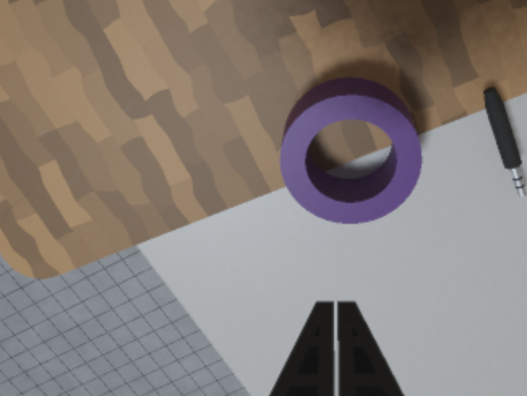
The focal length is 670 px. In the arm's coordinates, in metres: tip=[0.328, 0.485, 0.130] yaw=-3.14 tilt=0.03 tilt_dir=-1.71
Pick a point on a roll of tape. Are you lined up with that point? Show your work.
Roll of tape: pixel (360, 190)
Where the gripper would land: (333, 148)
Gap right in the image: about 0.010 m
Gap up in the image: about -0.012 m
Image right, in the arm's axes = (cos(yaw), sin(yaw)) = (cos(-3.14), sin(-3.14)) = (-1.000, -0.002)
Image up, in the arm's axes = (-sin(yaw), cos(yaw)) = (0.002, -1.000)
Move = gap right * image right + gap up * image up = 0.010 * (-1.000, -0.002) + (-0.012) * (0.002, -1.000) = (-0.010, 0.012) m
Target = tip + move = (0.328, 0.485) + (-0.010, 0.012) = (0.318, 0.497) m
Distance to move = sqrt((-0.010)^2 + 0.012^2) = 0.016 m
Lined up (within 0.02 m)? 0.016 < 0.02, so yes
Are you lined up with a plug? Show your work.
Plug: pixel (505, 137)
Where the gripper would land: (333, 148)
Gap right in the image: about 0.062 m
Gap up in the image: about 0.007 m
Image right, in the arm's axes = (cos(yaw), sin(yaw)) = (cos(-3.14), sin(-3.14)) = (-1.000, -0.002)
Image up, in the arm's axes = (-sin(yaw), cos(yaw)) = (0.002, -1.000)
Move = gap right * image right + gap up * image up = 0.062 * (-1.000, -0.002) + 0.007 * (0.002, -1.000) = (-0.062, -0.007) m
Target = tip + move = (0.328, 0.485) + (-0.062, -0.007) = (0.266, 0.478) m
Distance to move = sqrt((-0.062)^2 + (-0.007)^2) = 0.062 m
Lined up (within 0.02 m)? 0.062 >= 0.02, so no
